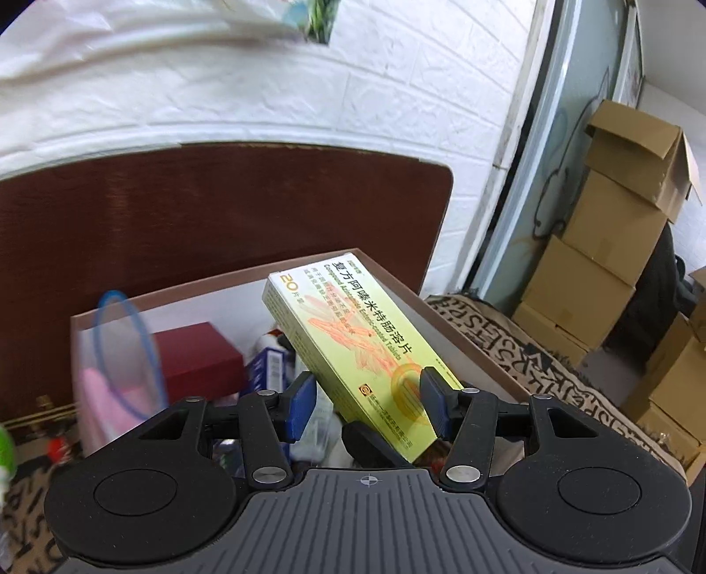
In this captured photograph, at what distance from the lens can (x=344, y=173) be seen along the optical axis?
1.019 ft

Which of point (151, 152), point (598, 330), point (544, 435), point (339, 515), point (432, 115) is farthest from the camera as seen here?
point (598, 330)

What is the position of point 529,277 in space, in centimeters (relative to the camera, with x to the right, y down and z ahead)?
(63.5, -8.9, 117.1)

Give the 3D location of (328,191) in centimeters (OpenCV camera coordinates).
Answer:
(-3.6, -10.6, 31.0)

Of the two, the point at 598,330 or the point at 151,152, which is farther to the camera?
the point at 598,330

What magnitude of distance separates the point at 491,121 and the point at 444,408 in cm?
56.8

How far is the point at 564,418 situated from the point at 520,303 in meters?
1.145

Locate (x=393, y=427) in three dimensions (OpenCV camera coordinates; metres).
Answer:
(0.012, 0.055, 0.136)

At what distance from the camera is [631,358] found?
1.560 metres

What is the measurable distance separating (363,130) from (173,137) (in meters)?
0.210

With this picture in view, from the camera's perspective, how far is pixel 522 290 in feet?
3.849

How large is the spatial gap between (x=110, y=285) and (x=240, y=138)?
0.168 m

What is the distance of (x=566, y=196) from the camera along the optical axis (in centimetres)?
100.6

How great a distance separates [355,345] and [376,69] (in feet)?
1.027

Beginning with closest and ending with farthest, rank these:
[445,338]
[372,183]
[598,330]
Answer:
1. [445,338]
2. [372,183]
3. [598,330]

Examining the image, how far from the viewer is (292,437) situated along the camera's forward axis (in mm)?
98

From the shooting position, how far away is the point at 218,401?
9.06 inches

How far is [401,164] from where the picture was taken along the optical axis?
354mm

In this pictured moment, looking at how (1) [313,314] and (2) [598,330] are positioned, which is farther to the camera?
(2) [598,330]

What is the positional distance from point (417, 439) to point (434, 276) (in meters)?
0.540

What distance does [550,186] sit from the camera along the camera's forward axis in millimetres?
846

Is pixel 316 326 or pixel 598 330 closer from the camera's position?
pixel 316 326

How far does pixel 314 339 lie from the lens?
14.5 cm
